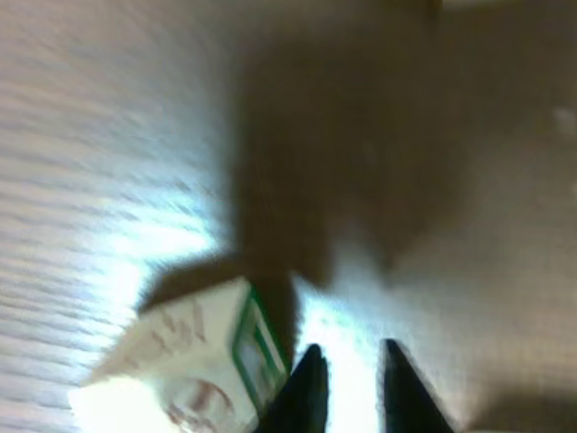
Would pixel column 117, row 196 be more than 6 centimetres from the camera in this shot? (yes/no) Yes.
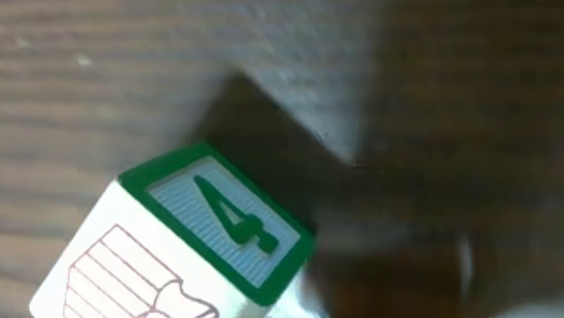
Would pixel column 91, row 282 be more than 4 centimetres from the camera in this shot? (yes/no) Yes.
